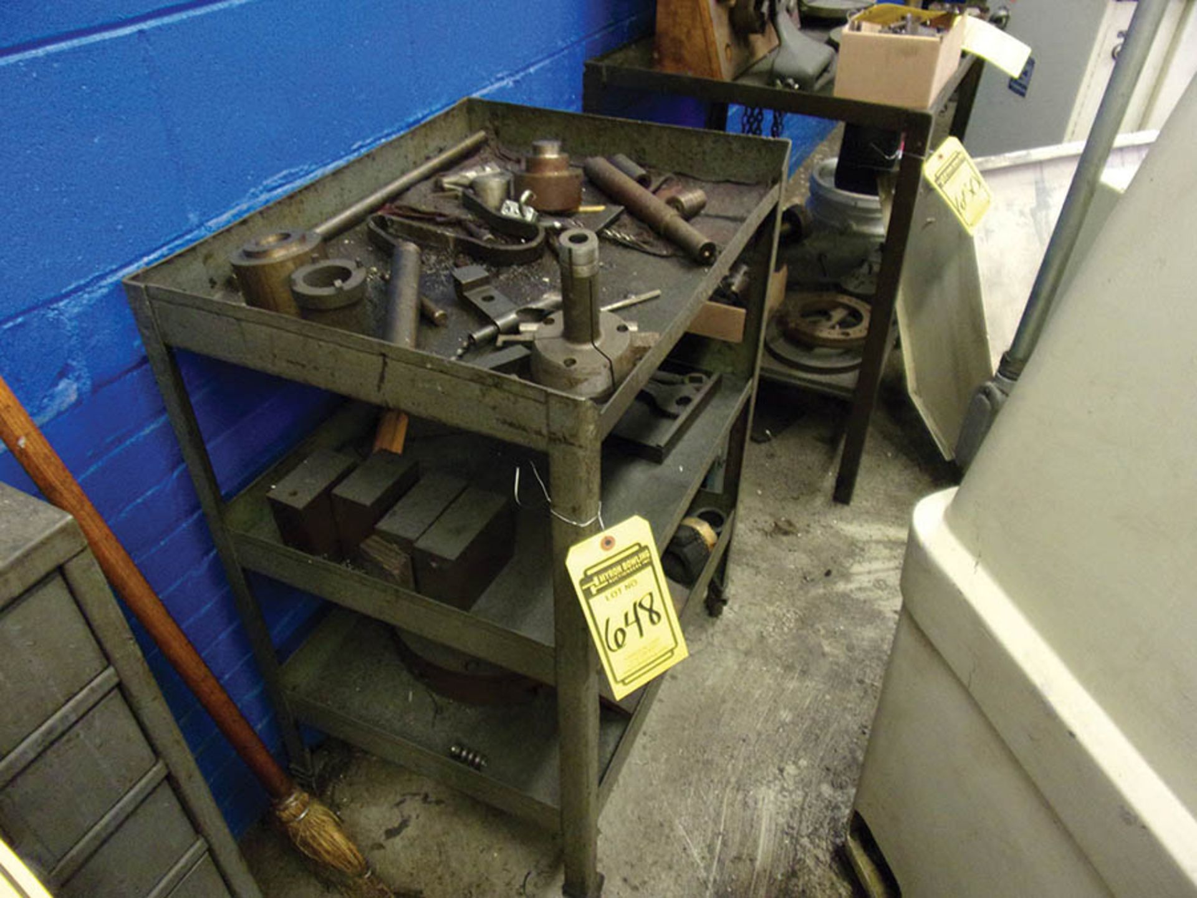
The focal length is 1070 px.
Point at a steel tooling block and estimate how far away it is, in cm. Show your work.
Position in the image: (466, 547)
Edges: (430, 598), (502, 496)
Size in the image = √((502 - 430)² + (598 - 496)²) = 125 px
Real size ≈ 15.6 cm
Distance = focal length × real size / size in the image = 1070 × 15.6 / 125 = 133.5 cm
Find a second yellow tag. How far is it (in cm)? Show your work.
Position in the image: (628, 605)
Edges: (608, 528), (646, 681)
Size in the image = √((646 - 608)² + (681 - 528)²) = 158 px
Real size ≈ 17.3 cm
Distance = focal length × real size / size in the image = 1070 × 17.3 / 158 = 117.2 cm
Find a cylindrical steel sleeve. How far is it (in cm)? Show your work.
Position in the image: (650, 209)
Edges: (586, 161), (714, 259)
Size in the image = √((714 - 586)² + (259 - 161)²) = 161 px
Real size ≈ 20.9 cm
Distance = focal length × real size / size in the image = 1070 × 20.9 / 161 = 138.9 cm
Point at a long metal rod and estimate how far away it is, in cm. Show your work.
Position in the image: (398, 187)
Edges: (318, 234), (485, 135)
Size in the image = √((485 - 318)² + (234 - 135)²) = 194 px
Real size ≈ 26.1 cm
Distance = focal length × real size / size in the image = 1070 × 26.1 / 194 = 144.0 cm
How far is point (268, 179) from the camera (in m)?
1.352
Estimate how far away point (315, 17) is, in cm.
134.2
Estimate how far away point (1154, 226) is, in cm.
97.6
